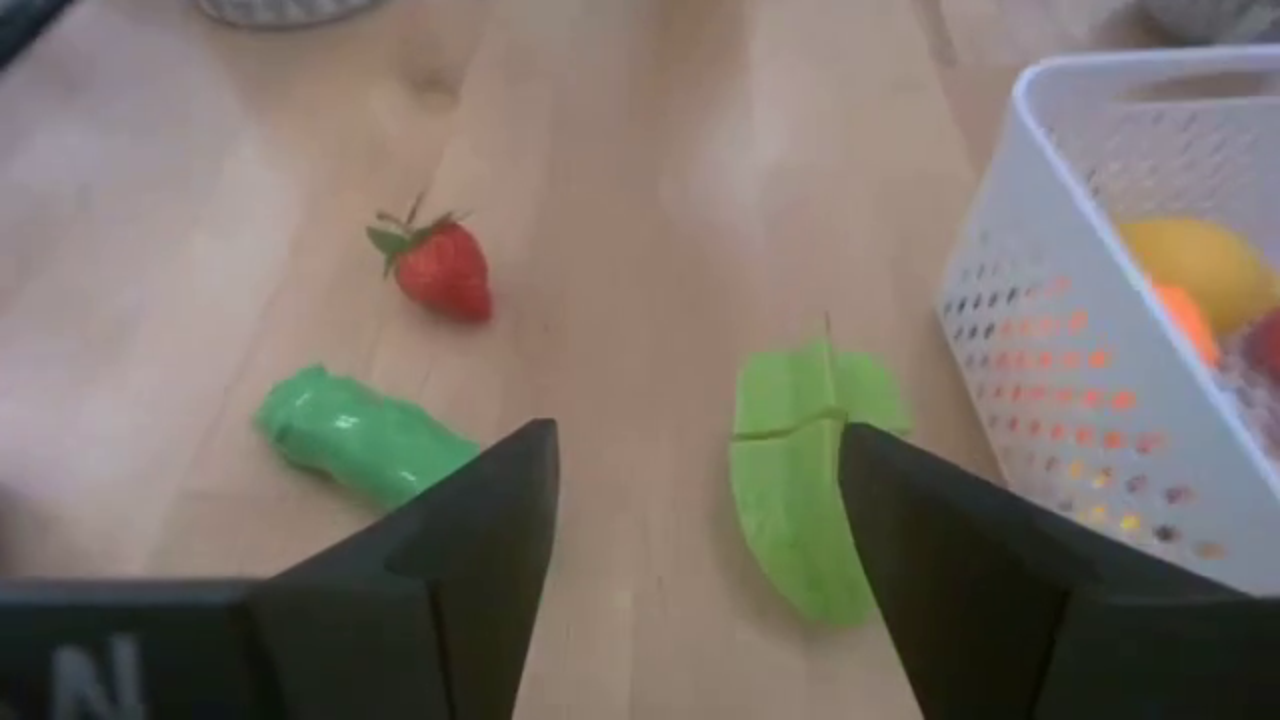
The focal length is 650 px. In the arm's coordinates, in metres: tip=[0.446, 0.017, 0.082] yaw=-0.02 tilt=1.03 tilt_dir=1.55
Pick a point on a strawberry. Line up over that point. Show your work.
Strawberry: at (445, 265)
Going straight down, the gripper lands at: (676, 624)
Offset right in the picture ~ -0.077 m
Offset up in the picture ~ 0.107 m
Picture right, in the arm's axes = (cos(yaw), sin(yaw)) = (cos(-0.02), sin(-0.02)) = (1.000, -0.020)
Picture up, in the arm's axes = (-sin(yaw), cos(yaw)) = (0.020, 1.000)
Move = offset right * picture right + offset up * picture up = -0.077 * (1.000, -0.020) + 0.107 * (0.020, 1.000) = (-0.075, 0.109) m
New position = tip + move = (0.446, 0.017) + (-0.075, 0.109) = (0.371, 0.126) m
Length of the move = sqrt((-0.075)**2 + 0.109**2) = 0.132 m
Lined up already (within 0.02 m)? 0.132 >= 0.02, so no
